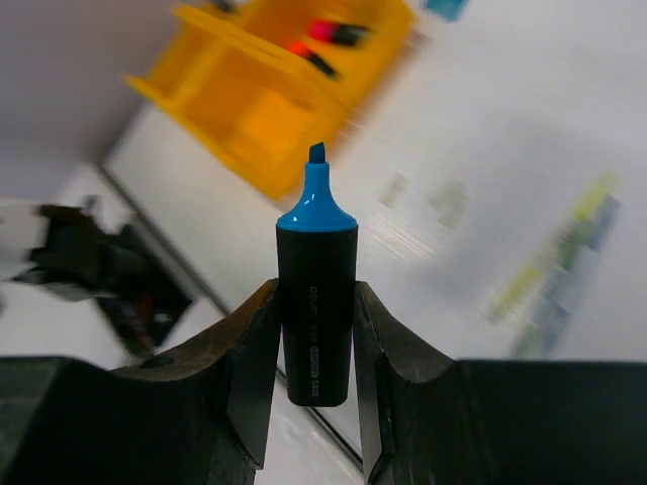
What depth would a depth sensor at the camera report for the uncapped blue marker near column 316, row 253, in centimetres? Return JSON. Answer: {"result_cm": 12.9}
So which is further, the spot at column 629, row 131 or the spot at column 360, row 447? Return JSON. Answer: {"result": "spot at column 629, row 131"}
12 cm — is the spot at column 623, row 216 closer than that to the camera? Return JSON. Answer: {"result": false}
depth from camera for the spot at column 262, row 246
(Unit: centimetres) Return JSON. Answer: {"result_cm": 44.4}
Between the spot at column 105, row 253 and the spot at column 523, row 252, which is at greater depth? Return JSON. Answer: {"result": "spot at column 105, row 253"}
Quick one: depth of the spot at column 519, row 111, in centimetres? Return JSON. Answer: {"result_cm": 35.2}
